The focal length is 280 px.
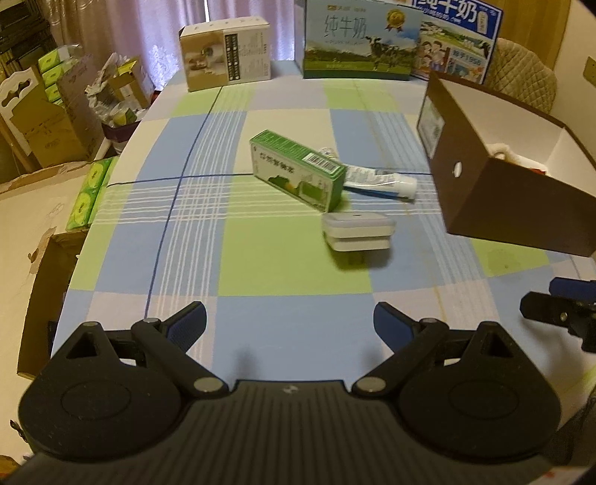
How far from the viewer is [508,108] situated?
347mm

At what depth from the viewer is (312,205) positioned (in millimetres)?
319

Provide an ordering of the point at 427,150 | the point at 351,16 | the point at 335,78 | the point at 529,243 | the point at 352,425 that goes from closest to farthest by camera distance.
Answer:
the point at 352,425 → the point at 529,243 → the point at 427,150 → the point at 351,16 → the point at 335,78

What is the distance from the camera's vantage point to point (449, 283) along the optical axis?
10.30 inches

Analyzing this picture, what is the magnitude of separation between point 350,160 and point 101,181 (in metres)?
0.646

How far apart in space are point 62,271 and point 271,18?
4.791 ft

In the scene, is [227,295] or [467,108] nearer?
[227,295]

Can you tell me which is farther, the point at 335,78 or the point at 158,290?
the point at 335,78

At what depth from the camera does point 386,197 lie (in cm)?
33.5

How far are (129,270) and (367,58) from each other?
2.026ft

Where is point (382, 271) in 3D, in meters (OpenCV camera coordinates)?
(0.093, 0.034, 0.272)

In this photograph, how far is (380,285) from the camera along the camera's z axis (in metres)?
0.263

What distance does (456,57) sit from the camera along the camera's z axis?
49.4 cm

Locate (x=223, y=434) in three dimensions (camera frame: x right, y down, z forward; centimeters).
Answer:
(-1.3, 3.9, 4.4)

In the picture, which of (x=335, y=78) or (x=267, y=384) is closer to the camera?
(x=267, y=384)

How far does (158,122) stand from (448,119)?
0.478 meters

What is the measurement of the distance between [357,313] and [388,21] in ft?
1.943

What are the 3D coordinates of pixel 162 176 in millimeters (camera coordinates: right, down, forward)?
(-182, -87, 358)

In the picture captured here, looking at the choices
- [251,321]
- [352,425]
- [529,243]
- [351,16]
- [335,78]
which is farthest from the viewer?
[335,78]

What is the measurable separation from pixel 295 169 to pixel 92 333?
10.18 inches

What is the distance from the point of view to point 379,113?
463 millimetres

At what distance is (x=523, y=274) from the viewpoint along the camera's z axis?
0.861 feet

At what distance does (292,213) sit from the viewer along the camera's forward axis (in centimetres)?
31.8
